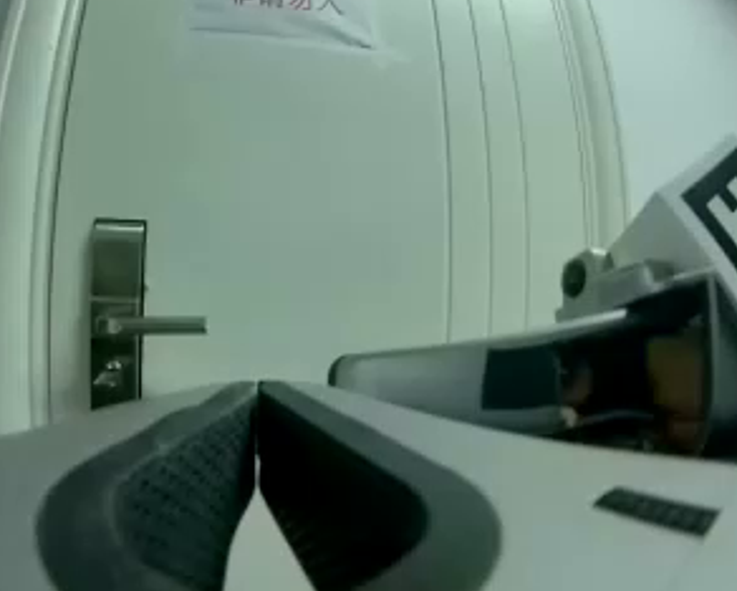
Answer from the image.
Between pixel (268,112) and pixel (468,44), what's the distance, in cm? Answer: About 37.0 centimeters apart.
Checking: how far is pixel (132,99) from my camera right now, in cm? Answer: About 38.4 centimeters.
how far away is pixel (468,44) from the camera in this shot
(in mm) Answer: I'd say 565 millimeters.
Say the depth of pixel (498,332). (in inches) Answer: Looks like 24.8 inches.
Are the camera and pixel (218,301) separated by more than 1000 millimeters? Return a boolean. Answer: false
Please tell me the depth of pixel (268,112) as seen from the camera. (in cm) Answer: That's 45.6 centimeters.
